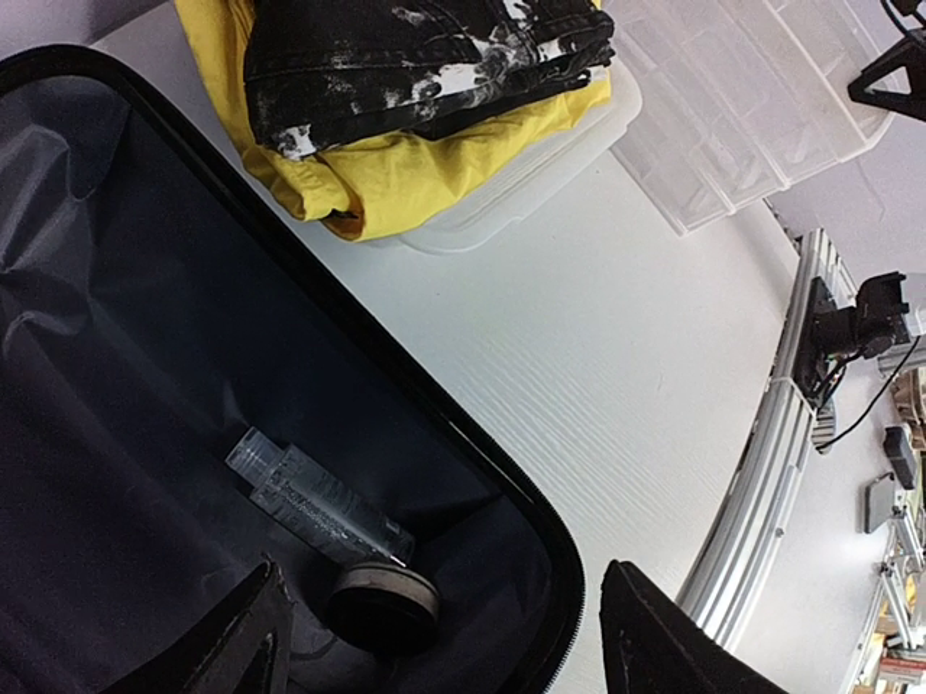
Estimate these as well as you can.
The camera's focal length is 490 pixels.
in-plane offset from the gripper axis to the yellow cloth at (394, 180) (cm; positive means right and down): -2.4, -6.1
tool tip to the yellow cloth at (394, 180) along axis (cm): 15.9
